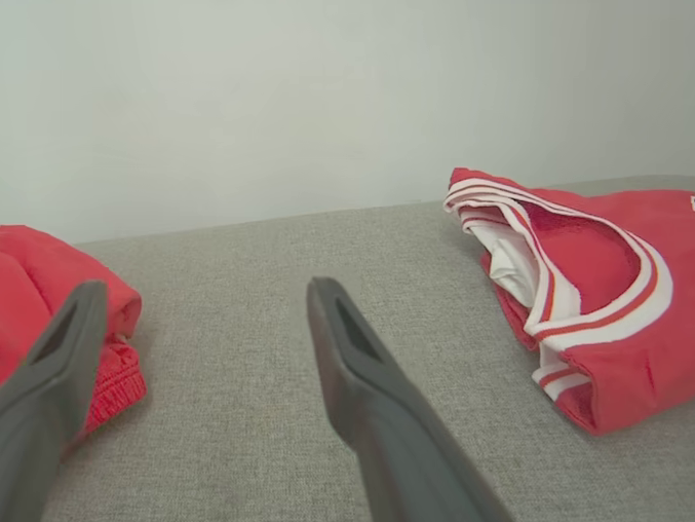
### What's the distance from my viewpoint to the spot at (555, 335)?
8.8 in.

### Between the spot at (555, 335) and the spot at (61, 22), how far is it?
20.7 in.

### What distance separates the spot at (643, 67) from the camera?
22.4 in.

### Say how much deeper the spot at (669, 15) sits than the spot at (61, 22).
3.3 in.

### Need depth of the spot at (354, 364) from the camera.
3.4 in.

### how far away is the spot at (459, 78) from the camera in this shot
21.7 in.

